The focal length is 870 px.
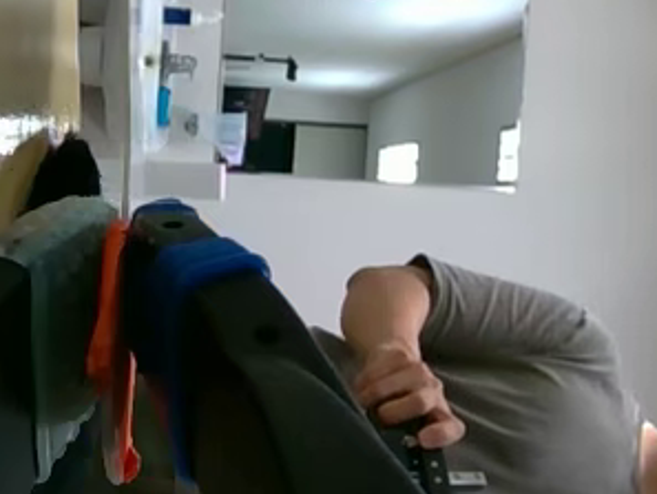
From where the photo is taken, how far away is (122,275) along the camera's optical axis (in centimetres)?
11.7

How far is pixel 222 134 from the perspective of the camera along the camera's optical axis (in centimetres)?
251.0

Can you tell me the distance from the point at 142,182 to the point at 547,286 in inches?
46.53

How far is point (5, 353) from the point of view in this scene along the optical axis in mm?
89

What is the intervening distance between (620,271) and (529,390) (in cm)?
168.0

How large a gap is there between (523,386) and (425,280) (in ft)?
0.534

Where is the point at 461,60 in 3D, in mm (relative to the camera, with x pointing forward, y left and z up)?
(2787, -411, 588)

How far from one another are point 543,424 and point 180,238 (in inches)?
37.67

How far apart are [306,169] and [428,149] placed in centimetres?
41.6

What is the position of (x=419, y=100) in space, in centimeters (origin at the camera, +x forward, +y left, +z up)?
(287.0, -28.8, 47.7)

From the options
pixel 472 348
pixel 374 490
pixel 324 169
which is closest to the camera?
pixel 374 490

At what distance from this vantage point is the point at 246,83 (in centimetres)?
280.4

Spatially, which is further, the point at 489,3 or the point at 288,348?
the point at 489,3

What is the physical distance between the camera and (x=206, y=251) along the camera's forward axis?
0.104 metres

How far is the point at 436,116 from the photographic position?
9.478 feet

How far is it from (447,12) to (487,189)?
53.6cm

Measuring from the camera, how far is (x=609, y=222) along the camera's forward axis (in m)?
2.571

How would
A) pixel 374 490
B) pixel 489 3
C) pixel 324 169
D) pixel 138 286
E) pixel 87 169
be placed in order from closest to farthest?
pixel 374 490, pixel 138 286, pixel 87 169, pixel 489 3, pixel 324 169

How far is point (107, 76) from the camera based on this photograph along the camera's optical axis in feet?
7.138

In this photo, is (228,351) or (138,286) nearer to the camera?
(228,351)

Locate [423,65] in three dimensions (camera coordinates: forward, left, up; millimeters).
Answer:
(2857, -302, 591)

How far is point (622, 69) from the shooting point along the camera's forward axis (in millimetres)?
2534

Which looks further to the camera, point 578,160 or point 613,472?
point 578,160
